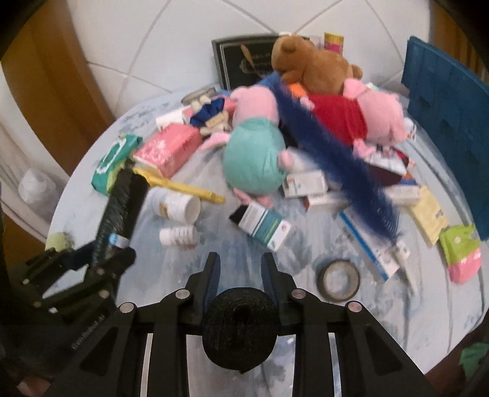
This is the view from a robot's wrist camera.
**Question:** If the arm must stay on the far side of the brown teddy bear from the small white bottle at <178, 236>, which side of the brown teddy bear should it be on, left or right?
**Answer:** right

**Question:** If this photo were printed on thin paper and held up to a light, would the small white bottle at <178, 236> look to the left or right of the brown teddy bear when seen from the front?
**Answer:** left

